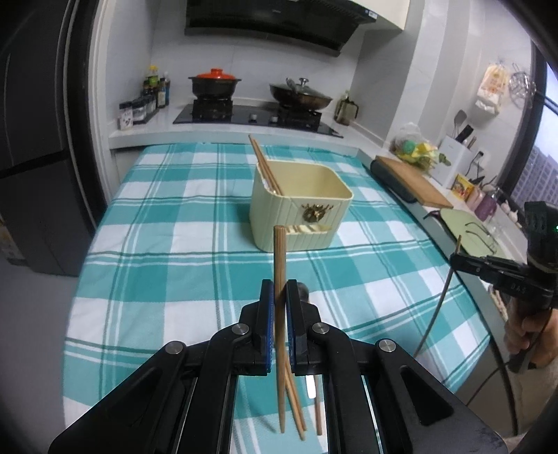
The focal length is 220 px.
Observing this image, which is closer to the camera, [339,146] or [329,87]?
[339,146]

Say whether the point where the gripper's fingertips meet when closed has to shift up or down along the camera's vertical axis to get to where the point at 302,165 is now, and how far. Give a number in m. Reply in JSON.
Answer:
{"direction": "up", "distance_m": 0.169}

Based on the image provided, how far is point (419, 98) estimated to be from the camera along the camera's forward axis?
2.567ft

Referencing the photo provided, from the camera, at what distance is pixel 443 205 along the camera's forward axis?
57.9 centimetres

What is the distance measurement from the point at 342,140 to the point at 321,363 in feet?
3.18

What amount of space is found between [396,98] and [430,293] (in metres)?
0.95

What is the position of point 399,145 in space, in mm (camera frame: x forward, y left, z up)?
(891, -613, 427)

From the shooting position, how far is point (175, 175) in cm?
52.6

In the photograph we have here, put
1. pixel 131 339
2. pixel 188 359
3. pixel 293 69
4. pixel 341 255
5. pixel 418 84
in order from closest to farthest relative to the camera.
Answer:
1. pixel 188 359
2. pixel 131 339
3. pixel 341 255
4. pixel 418 84
5. pixel 293 69

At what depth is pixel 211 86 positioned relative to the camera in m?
0.74

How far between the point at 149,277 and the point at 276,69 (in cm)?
126.2

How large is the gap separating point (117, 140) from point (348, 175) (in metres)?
0.86

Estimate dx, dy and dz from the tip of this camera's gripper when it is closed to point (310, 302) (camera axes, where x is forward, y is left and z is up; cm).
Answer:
(19.8, -5.4, -7.8)

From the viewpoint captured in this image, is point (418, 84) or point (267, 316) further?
point (418, 84)

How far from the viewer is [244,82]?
1.03 m

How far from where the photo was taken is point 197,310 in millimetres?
281

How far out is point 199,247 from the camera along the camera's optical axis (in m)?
0.37

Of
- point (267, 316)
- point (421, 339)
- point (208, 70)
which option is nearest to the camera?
point (267, 316)

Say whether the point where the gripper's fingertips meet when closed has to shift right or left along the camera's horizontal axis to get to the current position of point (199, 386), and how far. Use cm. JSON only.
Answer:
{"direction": "left", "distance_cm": 2.3}

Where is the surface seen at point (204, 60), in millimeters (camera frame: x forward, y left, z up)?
(868, 403, 951)

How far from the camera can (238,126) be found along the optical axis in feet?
2.47

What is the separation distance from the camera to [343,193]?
1.275ft

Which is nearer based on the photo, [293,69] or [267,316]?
[267,316]

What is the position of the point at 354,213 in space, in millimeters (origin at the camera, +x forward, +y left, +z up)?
(546, -205, 46)

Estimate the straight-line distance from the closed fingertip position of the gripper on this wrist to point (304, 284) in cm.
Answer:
22.1

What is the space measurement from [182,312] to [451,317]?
1.749 ft

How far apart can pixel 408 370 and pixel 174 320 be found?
294 mm
